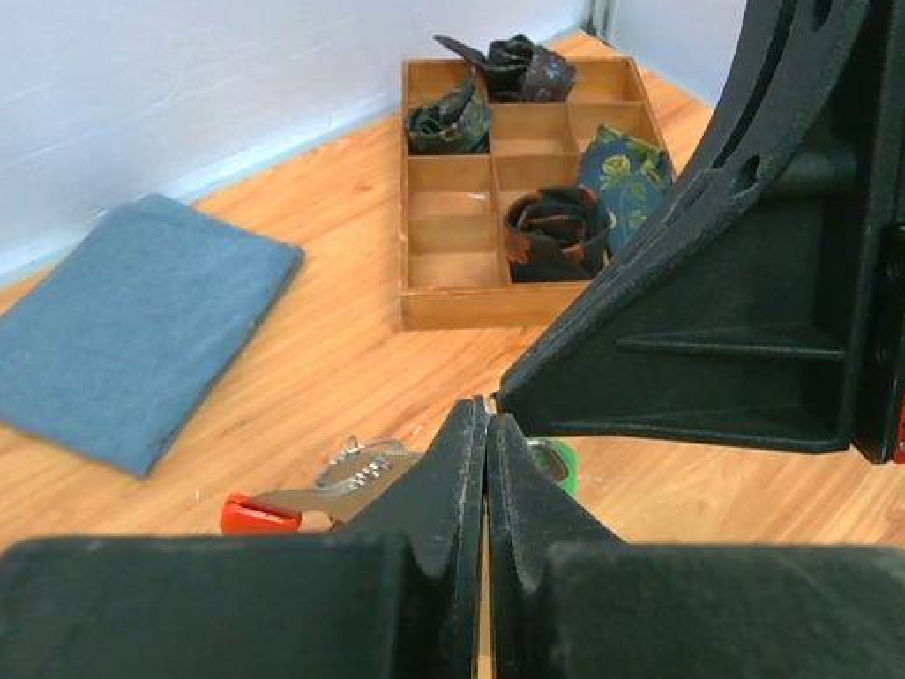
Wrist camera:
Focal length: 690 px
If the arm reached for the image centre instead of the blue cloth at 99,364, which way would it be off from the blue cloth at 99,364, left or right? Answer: Right
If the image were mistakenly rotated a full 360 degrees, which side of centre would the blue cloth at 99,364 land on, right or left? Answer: Left
